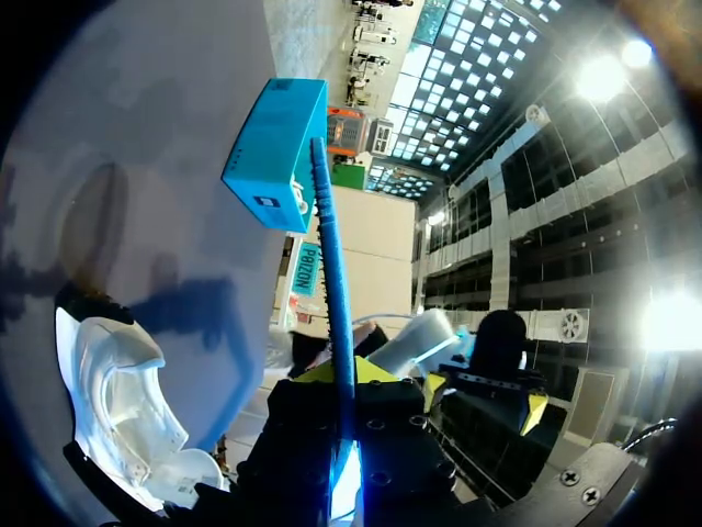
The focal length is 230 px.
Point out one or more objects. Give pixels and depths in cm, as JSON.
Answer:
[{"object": "insole", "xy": [332, 286], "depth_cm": 8.6}]

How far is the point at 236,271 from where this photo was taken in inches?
21.18

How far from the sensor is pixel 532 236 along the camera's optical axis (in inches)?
178.14

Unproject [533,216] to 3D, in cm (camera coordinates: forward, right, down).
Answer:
(436.2, 464.0, -130.9)

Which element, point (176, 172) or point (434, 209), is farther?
point (434, 209)

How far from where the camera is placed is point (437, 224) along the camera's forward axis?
26.447ft

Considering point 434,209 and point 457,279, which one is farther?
point 434,209

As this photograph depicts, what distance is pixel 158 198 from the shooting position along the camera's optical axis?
0.695ft

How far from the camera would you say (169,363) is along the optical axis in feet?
0.89

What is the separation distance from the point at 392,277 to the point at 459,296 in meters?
5.09

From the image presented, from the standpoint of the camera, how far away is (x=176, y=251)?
0.28 metres

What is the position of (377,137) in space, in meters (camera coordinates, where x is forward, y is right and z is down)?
(3.332, 0.469, -2.134)

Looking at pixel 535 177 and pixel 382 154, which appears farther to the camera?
pixel 535 177

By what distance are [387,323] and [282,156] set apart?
7.137ft

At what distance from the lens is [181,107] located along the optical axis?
186mm

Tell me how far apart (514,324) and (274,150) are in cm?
46.6

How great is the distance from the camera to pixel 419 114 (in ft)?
18.96

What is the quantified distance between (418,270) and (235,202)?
8302 mm
